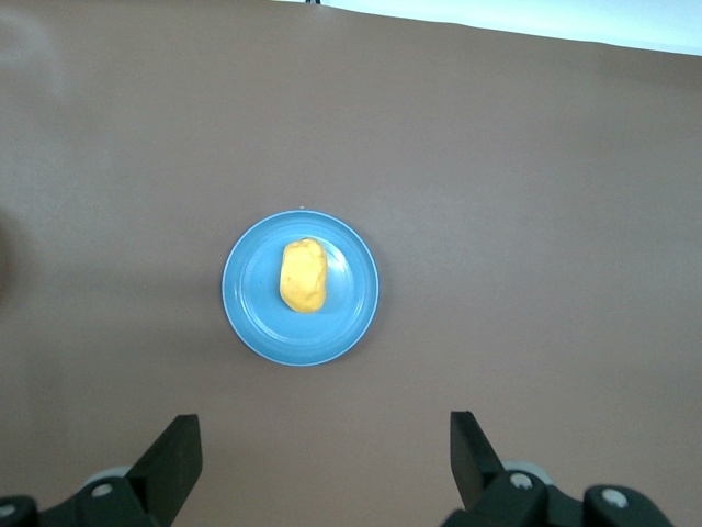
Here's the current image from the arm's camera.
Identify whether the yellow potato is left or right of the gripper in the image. Pretty sure it's left.
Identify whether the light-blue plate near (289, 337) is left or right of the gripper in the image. Pretty sure it's left.
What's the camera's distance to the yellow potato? The camera is 50cm from the yellow potato.
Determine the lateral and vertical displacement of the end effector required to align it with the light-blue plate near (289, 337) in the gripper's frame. Move 7cm left and 8cm down.
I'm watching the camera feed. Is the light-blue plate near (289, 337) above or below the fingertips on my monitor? In the photo, the light-blue plate near (289, 337) is above the fingertips.
